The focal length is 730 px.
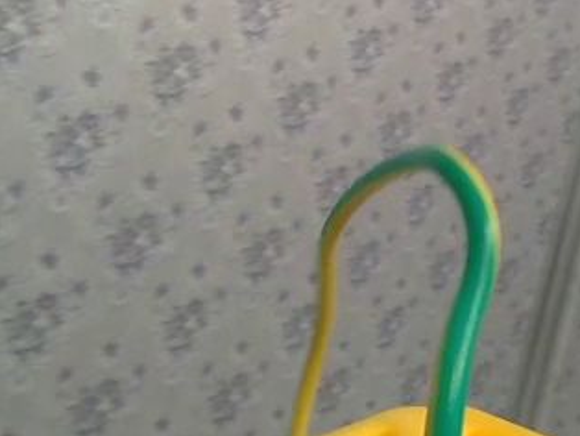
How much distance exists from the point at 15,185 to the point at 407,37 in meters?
0.361

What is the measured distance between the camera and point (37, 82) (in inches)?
19.92

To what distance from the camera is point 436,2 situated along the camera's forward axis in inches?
26.94

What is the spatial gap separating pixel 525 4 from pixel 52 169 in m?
0.516

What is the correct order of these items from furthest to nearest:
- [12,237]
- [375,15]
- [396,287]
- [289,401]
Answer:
1. [396,287]
2. [289,401]
3. [375,15]
4. [12,237]

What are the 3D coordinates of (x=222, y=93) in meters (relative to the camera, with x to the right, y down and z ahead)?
(-0.051, -0.098, 0.582)

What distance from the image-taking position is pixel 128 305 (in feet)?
1.907

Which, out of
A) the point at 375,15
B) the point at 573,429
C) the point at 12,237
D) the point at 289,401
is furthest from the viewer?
the point at 573,429

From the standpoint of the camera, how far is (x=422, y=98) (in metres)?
0.702

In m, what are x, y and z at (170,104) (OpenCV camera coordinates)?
(-0.087, -0.085, 0.561)

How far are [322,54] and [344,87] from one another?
38 mm

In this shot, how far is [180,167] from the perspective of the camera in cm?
57.7

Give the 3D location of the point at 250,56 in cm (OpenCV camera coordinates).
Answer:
(-3.1, -13.0, 58.8)

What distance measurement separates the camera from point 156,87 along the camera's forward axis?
55.1 centimetres

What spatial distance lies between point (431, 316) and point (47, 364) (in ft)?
1.291

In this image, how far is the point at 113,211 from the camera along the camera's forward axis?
0.556 metres

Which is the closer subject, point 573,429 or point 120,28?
point 120,28

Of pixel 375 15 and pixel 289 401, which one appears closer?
pixel 375 15

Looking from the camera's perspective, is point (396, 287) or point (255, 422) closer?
point (255, 422)

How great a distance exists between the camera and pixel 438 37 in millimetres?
696

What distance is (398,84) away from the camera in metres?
0.681

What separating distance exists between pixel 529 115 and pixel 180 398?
481 mm

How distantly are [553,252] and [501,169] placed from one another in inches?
6.32
